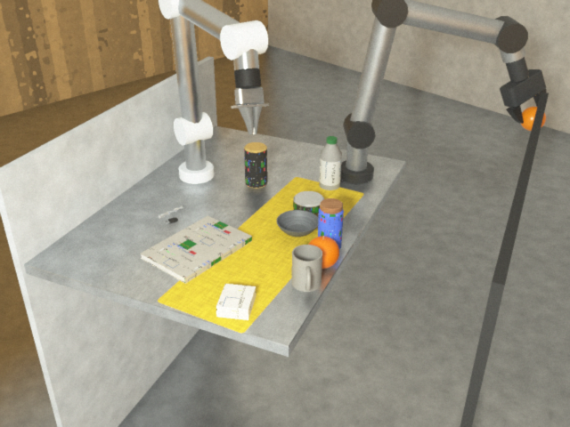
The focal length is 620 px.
Compared with the book seen at (x=196, y=248), the can seen at (x=256, y=165) is farther from the lens by 0.26 m.
Compared with the point at (x=68, y=268), the point at (x=401, y=289) is farther from the lens by 1.21 m.
Compared with the point at (x=20, y=173), the point at (x=311, y=215) is farther from the lens by 0.22 m.
Compared with the box seen at (x=236, y=302), the point at (x=355, y=165) is farther from the lens by 0.51 m.
Compared with the point at (x=250, y=35), the point at (x=384, y=267) is farther from the lens by 1.36 m.
Taking depth into account, the box seen at (x=236, y=302) and the book seen at (x=196, y=248) are 0.25 m apart.
